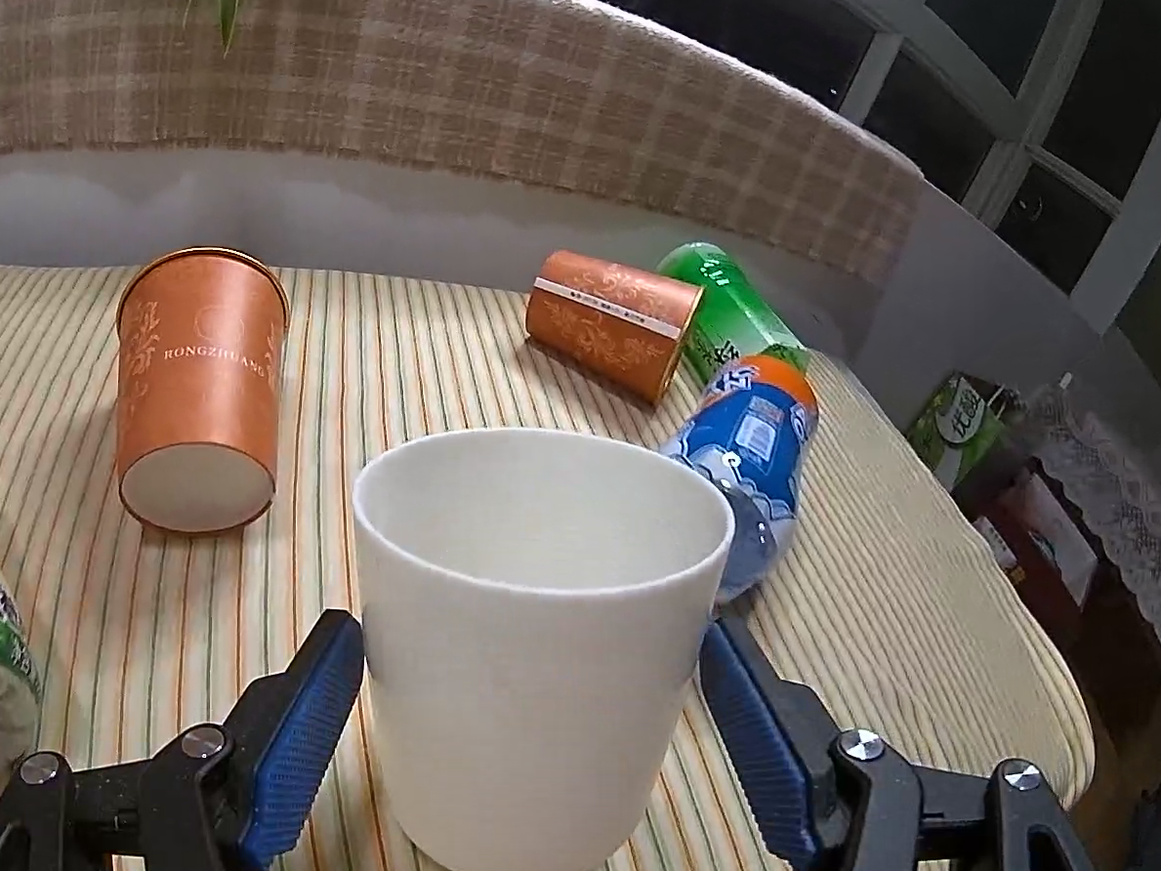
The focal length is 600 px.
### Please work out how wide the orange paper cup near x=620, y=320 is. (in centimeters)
About 5.9 cm.

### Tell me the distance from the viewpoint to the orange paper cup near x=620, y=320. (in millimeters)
About 296 mm.

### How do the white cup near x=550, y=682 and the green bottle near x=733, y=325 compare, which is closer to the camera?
The white cup.

